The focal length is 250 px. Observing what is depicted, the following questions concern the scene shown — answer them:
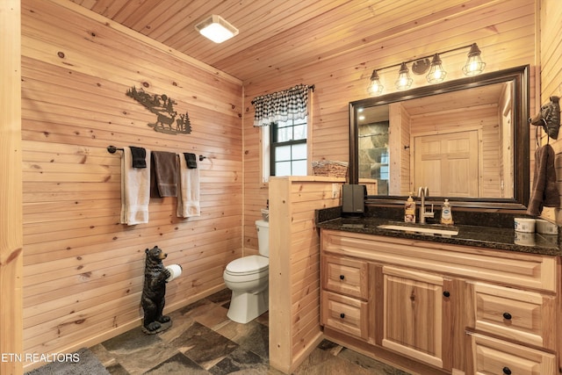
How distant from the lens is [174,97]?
8.03 ft

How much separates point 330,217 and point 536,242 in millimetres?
1205

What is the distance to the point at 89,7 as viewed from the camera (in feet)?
6.09

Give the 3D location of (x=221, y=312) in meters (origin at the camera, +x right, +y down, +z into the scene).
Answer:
(-0.58, 1.22, 2.41)

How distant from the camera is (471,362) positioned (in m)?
1.37

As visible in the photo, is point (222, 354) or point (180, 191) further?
point (180, 191)

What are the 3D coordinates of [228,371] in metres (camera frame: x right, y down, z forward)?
(-0.35, 1.23, 1.65)

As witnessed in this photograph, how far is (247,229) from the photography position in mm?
3168

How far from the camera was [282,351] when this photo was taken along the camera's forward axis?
1667mm

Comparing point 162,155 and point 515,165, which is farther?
point 162,155

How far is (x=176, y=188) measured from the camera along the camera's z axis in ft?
7.83

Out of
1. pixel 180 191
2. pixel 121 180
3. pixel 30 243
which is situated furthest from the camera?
pixel 180 191

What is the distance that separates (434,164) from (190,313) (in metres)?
2.56

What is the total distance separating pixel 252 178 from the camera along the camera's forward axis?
3.13 meters

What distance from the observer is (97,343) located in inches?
75.5

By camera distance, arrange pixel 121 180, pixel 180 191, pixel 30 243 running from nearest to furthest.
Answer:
pixel 30 243, pixel 121 180, pixel 180 191

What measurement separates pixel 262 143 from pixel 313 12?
1.47m

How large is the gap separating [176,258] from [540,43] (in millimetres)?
3322

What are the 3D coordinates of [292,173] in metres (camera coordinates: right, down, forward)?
(0.14, -0.17, 3.00)

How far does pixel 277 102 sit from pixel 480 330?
101 inches

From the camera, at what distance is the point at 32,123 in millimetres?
1645

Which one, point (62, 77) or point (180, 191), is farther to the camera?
point (180, 191)

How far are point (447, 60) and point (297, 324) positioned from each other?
229cm
